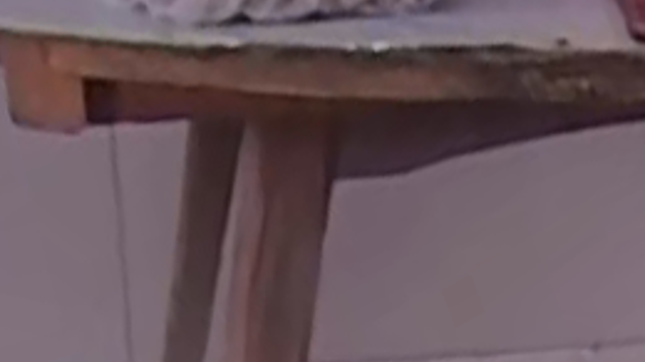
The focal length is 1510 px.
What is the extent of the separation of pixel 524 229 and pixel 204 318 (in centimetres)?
43.3

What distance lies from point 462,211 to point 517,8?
69.0 centimetres

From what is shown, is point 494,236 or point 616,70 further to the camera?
point 494,236

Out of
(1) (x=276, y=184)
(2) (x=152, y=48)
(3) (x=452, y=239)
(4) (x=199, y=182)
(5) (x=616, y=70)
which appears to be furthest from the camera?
(3) (x=452, y=239)

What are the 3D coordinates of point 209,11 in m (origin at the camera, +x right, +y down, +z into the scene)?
(-0.051, -0.077, 0.678)

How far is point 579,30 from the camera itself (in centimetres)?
98.4

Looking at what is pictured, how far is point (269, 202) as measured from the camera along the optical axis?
32.92 inches

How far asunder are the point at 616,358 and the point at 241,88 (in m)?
1.313

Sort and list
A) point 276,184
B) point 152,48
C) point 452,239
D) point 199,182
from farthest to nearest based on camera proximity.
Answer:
1. point 452,239
2. point 199,182
3. point 276,184
4. point 152,48

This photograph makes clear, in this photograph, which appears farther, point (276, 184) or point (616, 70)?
point (276, 184)

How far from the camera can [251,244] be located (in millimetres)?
842

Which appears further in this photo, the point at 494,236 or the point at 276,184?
the point at 494,236

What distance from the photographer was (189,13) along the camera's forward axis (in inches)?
26.88

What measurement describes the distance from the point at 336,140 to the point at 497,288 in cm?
94.5

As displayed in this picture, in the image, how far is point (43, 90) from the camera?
69.4 cm

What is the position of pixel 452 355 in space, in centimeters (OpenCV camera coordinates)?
(15.6, 20.9, 180.7)

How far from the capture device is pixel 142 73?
0.662m

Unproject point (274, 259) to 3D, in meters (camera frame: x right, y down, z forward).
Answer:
(-0.027, 0.044, 0.853)

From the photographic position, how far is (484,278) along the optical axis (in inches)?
67.86

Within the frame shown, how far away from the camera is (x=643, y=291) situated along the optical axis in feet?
6.195

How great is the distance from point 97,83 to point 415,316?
3.442ft

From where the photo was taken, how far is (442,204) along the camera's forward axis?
1.588m

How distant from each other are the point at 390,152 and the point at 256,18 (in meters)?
0.181
